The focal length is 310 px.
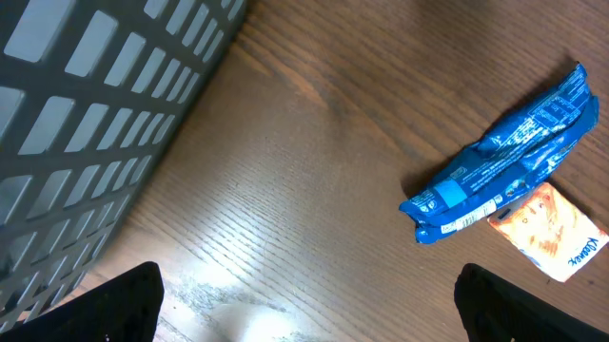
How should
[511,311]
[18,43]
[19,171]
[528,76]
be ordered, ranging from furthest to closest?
[528,76] → [19,171] → [18,43] → [511,311]

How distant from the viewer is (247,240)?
0.292 metres

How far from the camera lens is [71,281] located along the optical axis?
0.783 feet

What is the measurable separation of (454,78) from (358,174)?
121 millimetres

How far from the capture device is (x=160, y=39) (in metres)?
0.161

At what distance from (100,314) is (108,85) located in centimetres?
11.1

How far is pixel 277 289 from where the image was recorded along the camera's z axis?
294mm

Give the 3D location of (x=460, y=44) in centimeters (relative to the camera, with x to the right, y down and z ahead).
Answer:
(13.6, -11.3, 27.2)

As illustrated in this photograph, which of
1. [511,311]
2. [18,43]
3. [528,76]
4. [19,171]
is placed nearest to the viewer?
[511,311]

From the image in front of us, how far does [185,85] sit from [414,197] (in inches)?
7.88

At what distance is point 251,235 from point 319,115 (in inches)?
5.04

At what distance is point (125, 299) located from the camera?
8.2cm

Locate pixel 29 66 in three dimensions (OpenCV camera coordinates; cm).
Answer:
(-9.0, -3.4, 9.9)

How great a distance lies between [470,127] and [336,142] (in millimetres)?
121

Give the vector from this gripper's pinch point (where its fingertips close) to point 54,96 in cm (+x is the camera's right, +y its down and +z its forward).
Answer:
(-9.4, -6.2, 2.0)

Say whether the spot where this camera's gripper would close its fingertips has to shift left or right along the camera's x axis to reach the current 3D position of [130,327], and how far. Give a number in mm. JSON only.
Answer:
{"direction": "left", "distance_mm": 48}

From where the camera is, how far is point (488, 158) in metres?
0.262

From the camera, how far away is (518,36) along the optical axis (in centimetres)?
27.0

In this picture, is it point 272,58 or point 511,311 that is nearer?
point 511,311

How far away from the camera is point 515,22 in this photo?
0.269 metres

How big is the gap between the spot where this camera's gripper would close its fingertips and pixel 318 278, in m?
0.208

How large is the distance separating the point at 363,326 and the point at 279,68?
254 millimetres

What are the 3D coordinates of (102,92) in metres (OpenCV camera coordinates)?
(-0.094, -0.036, 0.140)

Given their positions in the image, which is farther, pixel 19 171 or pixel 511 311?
pixel 19 171

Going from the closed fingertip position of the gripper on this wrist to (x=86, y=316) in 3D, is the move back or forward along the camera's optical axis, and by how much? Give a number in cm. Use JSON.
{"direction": "back", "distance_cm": 2.7}

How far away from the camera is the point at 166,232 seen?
294 mm

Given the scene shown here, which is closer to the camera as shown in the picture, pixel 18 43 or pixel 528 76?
pixel 18 43
